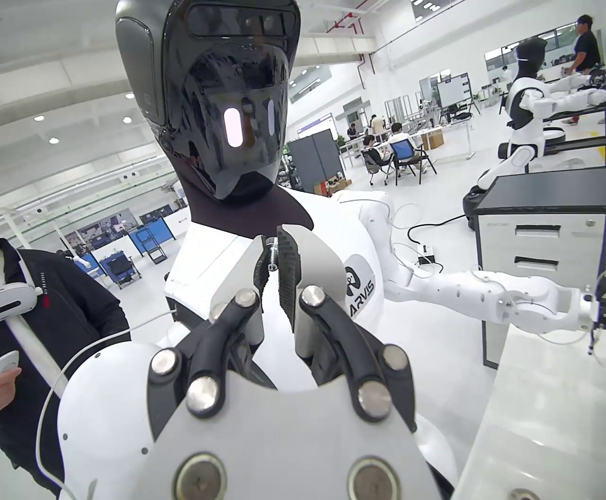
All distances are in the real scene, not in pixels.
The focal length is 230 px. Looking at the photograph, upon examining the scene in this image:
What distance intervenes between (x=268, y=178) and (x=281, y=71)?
121 millimetres

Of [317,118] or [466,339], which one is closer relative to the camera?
[466,339]

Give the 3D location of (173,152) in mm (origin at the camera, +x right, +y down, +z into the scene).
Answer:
(-126, -96, 245)

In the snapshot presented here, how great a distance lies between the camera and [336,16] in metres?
5.164

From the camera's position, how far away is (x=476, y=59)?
14.617 ft

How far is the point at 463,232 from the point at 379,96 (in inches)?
208.66

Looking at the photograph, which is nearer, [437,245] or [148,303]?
[437,245]

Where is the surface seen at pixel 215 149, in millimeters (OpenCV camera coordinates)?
(-77, -95, 235)

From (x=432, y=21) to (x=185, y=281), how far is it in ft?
24.756

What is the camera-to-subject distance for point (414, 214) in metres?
2.662

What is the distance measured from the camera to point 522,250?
0.720 meters

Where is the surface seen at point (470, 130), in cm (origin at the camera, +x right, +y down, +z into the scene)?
(332.8, -203.2, 392.6)

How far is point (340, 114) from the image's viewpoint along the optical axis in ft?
18.687

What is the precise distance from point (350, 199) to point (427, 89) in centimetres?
676.6

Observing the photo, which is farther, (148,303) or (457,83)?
(457,83)

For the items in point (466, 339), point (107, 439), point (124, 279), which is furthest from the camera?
point (124, 279)

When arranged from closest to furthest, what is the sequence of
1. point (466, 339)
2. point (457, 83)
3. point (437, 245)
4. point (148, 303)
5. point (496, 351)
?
point (496, 351) → point (466, 339) → point (437, 245) → point (148, 303) → point (457, 83)

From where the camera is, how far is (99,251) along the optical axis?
13.994 ft

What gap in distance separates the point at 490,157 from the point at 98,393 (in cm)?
456.7

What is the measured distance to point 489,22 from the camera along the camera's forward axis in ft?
13.241

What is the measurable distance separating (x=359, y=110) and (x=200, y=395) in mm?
6912

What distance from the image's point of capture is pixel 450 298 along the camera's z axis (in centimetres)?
49.8

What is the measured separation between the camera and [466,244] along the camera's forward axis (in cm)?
184.4
